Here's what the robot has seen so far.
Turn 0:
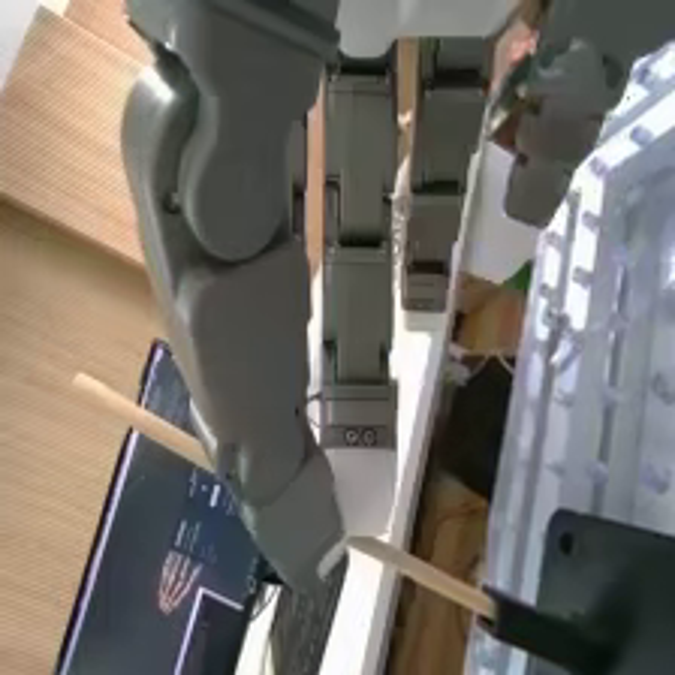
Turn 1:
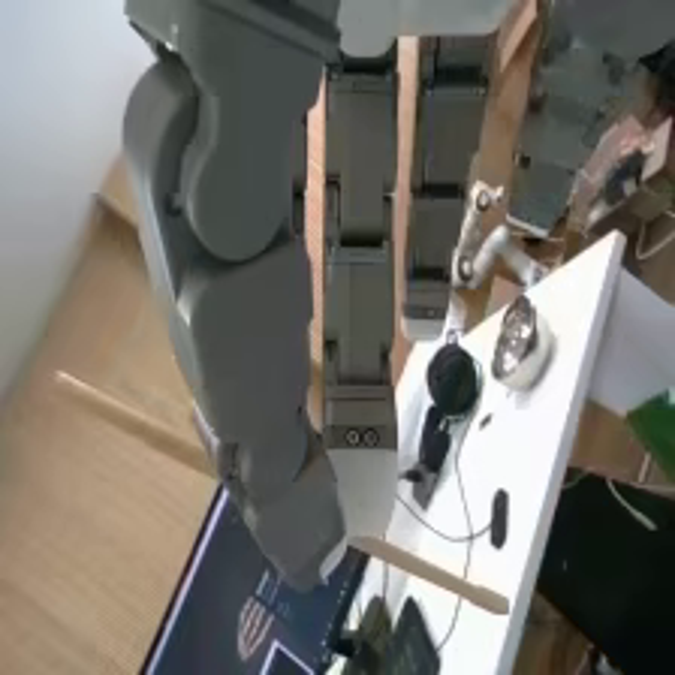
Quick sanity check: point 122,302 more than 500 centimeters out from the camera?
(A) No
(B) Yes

(A)

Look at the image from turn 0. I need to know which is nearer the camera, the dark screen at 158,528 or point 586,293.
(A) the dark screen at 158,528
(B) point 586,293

(B)

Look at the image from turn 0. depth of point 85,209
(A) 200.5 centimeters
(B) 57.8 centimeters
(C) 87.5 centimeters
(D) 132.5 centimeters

(A)

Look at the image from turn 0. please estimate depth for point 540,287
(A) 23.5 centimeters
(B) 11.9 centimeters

(A)

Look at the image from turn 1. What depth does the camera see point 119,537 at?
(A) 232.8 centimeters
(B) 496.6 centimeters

(A)

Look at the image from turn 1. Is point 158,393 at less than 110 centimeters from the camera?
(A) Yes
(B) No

(B)

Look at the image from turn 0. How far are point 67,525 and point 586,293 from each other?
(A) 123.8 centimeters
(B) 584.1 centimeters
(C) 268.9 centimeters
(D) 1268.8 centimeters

(C)

